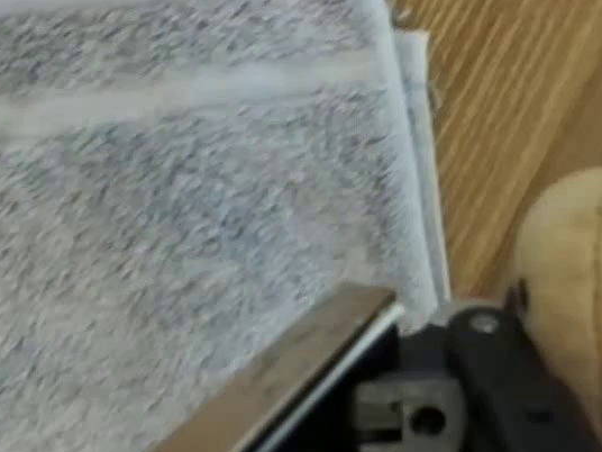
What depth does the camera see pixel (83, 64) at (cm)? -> 21.5
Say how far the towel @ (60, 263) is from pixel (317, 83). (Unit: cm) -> 8.1
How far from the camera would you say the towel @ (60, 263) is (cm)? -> 22.0
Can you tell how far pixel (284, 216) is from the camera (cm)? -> 23.4
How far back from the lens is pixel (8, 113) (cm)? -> 21.4
